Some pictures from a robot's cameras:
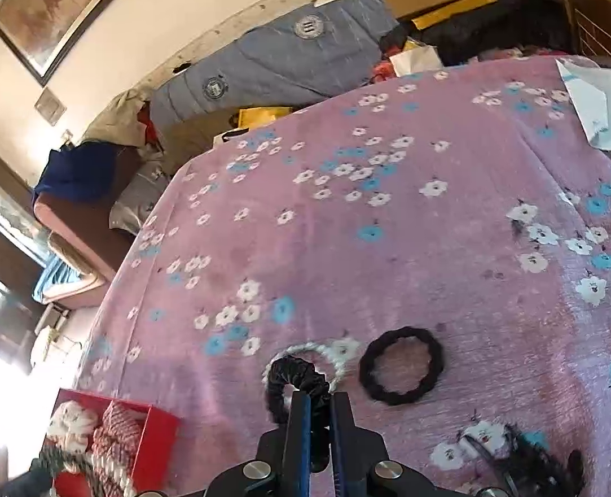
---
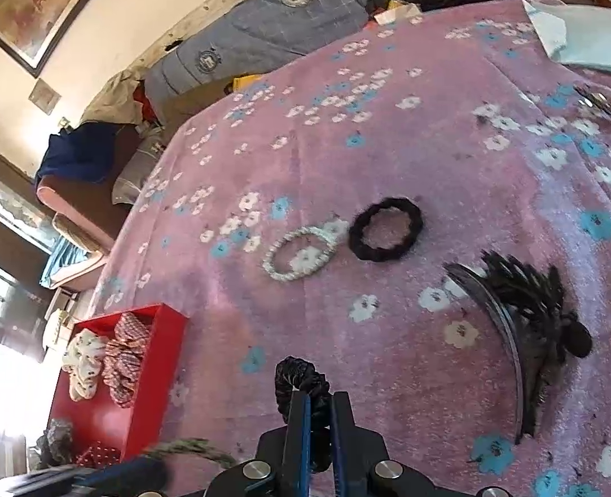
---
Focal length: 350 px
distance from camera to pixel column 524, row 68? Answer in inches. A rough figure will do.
11
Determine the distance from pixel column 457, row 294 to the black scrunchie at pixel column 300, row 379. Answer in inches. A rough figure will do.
5
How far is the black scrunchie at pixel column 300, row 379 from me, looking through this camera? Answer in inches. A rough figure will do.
5
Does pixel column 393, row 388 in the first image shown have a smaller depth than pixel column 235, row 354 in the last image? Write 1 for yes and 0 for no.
1
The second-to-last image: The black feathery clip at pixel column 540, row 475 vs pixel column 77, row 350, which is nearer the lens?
black feathery clip at pixel column 540, row 475
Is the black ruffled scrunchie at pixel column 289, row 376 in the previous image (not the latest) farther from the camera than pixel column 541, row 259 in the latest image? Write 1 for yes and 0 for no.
0
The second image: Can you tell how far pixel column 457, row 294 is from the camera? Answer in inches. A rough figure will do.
8
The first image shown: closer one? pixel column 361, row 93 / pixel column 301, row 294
pixel column 301, row 294
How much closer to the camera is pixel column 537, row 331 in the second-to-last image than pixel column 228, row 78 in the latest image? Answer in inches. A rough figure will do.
55
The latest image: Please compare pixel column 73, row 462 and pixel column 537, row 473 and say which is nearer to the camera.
pixel column 537, row 473
